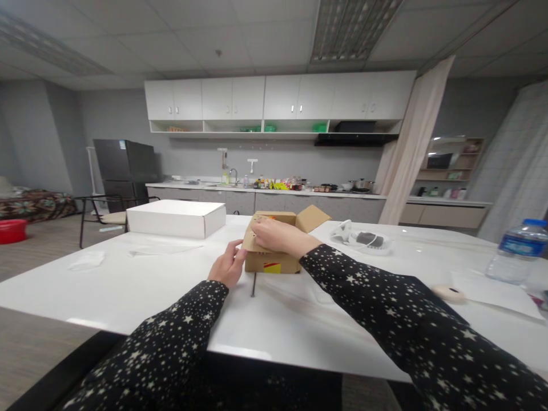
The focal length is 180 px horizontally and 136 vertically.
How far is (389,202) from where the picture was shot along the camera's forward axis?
2275mm

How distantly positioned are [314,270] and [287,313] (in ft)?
0.549

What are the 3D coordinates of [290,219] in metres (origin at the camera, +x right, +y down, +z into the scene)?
(0.057, 0.066, 0.645)

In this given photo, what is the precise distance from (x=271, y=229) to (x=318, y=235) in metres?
0.506

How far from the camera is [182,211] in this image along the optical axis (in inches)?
27.60

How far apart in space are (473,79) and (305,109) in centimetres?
173.7

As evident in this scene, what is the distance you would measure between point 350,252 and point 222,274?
0.506 m

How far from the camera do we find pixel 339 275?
25.0 cm

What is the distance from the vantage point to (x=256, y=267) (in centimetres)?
47.9

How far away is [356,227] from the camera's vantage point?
1.330 m

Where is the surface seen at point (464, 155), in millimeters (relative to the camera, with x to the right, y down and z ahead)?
(2623, -913, 2698)

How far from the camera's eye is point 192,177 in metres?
2.931

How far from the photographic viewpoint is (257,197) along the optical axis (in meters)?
2.393

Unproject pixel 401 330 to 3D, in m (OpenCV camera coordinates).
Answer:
(0.134, 0.176, 0.194)

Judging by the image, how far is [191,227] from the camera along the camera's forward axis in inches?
27.02

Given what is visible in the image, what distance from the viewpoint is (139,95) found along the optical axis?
235.3 centimetres

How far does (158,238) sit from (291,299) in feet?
1.910
